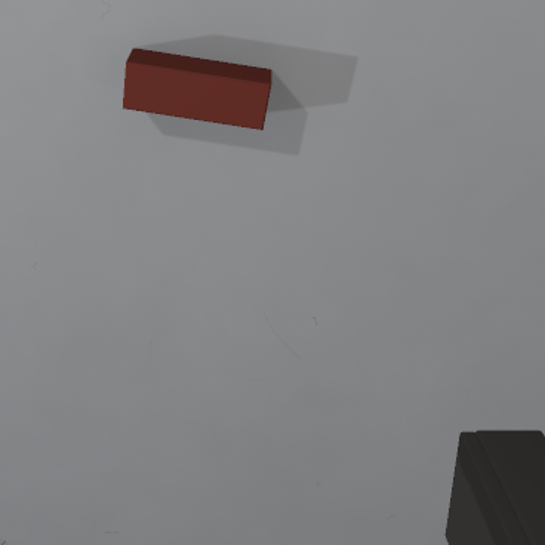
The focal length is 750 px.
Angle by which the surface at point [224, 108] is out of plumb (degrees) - 90°
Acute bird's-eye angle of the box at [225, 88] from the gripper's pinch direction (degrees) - 9°
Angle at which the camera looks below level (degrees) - 57°
